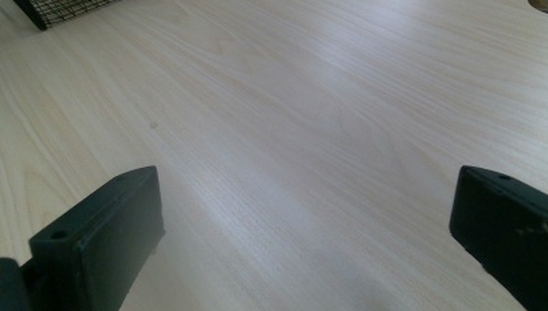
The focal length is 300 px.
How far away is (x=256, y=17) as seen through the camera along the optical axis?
295mm

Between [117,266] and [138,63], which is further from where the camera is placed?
[138,63]

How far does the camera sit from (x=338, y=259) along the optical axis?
0.472ft

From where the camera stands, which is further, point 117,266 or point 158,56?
point 158,56

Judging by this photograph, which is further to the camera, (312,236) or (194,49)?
(194,49)

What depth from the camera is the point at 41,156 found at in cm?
19.6

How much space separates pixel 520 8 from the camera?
10.97 inches

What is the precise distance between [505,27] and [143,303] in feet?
1.137

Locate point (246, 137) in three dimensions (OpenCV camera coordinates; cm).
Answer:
(-1.8, -1.2, 19.7)

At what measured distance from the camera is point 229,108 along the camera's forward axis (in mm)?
215

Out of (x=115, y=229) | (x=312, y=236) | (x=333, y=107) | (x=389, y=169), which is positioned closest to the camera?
(x=115, y=229)

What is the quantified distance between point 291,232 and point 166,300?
0.067 meters

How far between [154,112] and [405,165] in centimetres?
17.5

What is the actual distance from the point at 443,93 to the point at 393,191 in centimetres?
9.9

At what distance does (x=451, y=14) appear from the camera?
280 mm

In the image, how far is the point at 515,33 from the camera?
25.5 centimetres

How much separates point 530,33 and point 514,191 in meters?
0.272

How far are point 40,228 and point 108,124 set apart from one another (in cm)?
7.9

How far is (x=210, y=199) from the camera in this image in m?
0.169

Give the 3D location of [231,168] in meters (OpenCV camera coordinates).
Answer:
(-0.026, 0.008, 0.182)

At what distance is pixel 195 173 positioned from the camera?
0.181 m

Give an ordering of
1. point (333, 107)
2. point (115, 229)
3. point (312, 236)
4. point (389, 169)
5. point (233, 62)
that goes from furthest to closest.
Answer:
1. point (233, 62)
2. point (333, 107)
3. point (389, 169)
4. point (312, 236)
5. point (115, 229)

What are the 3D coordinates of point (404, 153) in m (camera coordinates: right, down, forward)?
(0.081, -0.001, 0.182)
